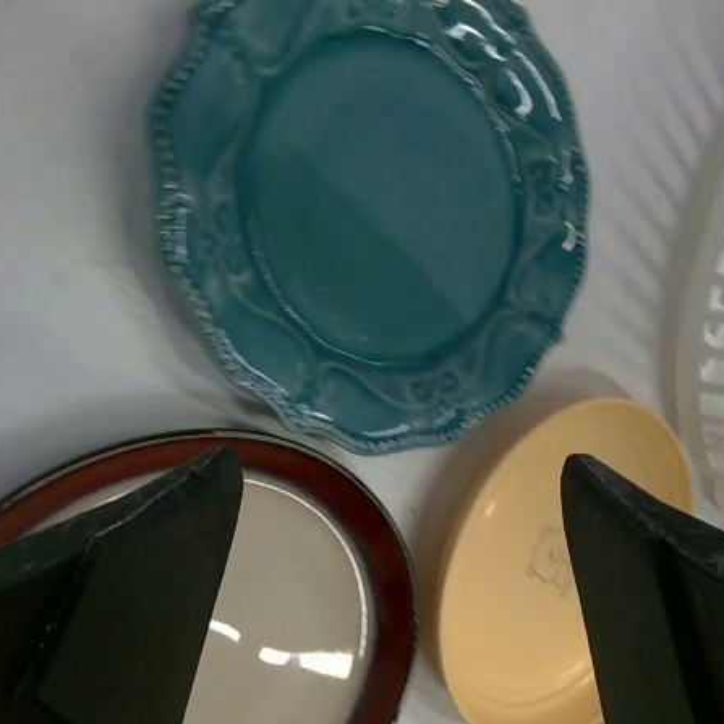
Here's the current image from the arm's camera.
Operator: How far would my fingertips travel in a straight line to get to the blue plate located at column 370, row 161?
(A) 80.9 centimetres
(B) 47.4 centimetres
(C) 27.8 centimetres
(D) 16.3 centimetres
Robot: D
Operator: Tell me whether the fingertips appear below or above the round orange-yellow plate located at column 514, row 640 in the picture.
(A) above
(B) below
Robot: A
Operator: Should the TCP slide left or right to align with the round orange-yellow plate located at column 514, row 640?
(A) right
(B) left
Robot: A
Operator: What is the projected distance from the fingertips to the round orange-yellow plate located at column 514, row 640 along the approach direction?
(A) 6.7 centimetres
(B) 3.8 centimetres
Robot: B
